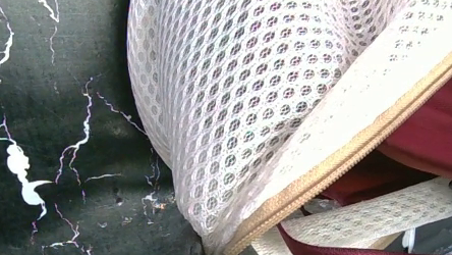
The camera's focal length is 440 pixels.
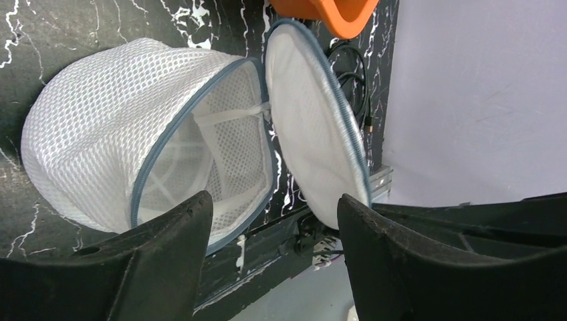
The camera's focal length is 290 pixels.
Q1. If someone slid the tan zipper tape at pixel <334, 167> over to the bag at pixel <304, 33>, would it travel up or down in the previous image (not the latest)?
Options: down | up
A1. up

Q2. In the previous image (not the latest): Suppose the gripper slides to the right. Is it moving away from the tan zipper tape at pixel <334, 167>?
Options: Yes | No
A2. No

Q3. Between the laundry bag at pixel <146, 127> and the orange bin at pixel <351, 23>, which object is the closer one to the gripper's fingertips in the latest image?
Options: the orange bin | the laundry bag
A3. the laundry bag

